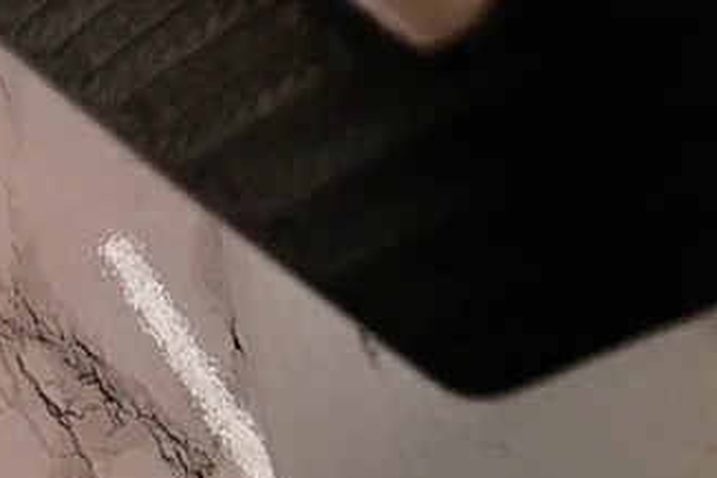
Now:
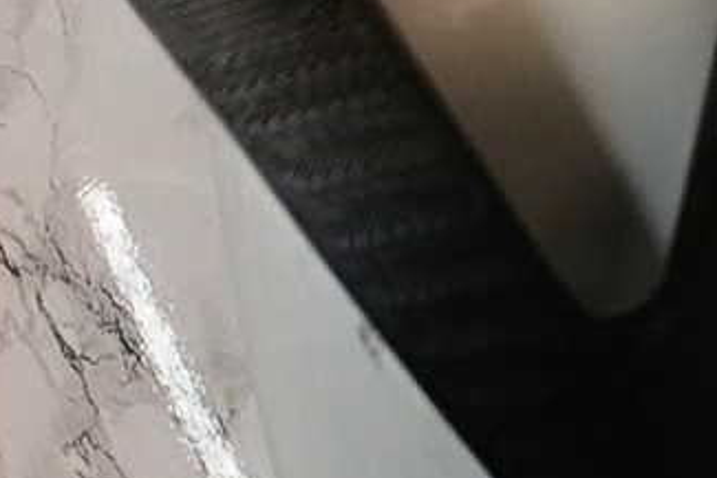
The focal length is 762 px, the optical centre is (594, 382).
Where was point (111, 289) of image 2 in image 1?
[84, 341]
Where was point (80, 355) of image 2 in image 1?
[66, 411]
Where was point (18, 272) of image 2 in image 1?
out of view
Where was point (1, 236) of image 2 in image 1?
out of view
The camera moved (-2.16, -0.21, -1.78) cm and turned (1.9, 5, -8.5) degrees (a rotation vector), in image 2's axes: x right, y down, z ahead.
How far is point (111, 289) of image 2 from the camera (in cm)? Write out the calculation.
In image 1: (84, 341)
Lens distortion: too large to triangulate
Depth ≈ 20.7 cm
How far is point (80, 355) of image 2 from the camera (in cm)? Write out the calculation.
In image 1: (66, 411)
Lens distortion: too large to triangulate
Depth ≈ 20.6 cm
